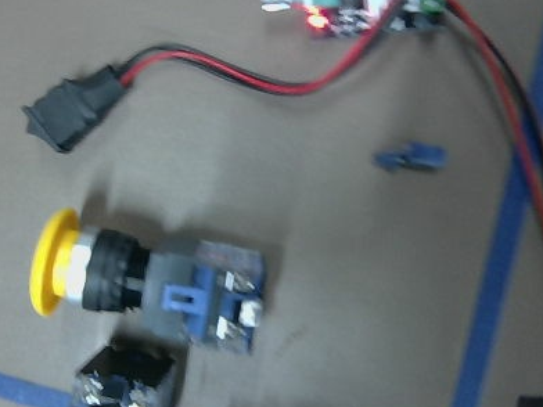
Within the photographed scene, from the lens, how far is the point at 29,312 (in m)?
0.260

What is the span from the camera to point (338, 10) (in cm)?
23.7

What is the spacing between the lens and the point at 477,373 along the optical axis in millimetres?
249

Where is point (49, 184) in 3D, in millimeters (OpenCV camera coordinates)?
(-89, -7, 256)

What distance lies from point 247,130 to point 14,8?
105mm

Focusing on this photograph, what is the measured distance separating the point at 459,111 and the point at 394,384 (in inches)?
4.24

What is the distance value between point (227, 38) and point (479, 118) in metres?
0.100

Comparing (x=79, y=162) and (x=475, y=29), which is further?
(x=79, y=162)

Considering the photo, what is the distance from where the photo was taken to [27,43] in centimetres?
25.2

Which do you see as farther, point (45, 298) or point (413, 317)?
point (413, 317)

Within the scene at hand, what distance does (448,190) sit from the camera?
0.803ft

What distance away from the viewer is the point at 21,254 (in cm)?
25.8

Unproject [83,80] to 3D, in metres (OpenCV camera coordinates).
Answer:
(-0.071, -0.047, 0.243)

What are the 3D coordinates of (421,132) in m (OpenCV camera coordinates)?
(0.057, -0.027, 0.244)

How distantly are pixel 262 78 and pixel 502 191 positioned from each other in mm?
100

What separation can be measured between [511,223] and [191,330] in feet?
0.411

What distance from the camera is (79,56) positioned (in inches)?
9.88

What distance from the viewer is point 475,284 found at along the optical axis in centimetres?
24.7

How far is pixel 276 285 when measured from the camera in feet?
0.827

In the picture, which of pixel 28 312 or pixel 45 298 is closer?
pixel 45 298

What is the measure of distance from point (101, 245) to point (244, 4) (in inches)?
4.15
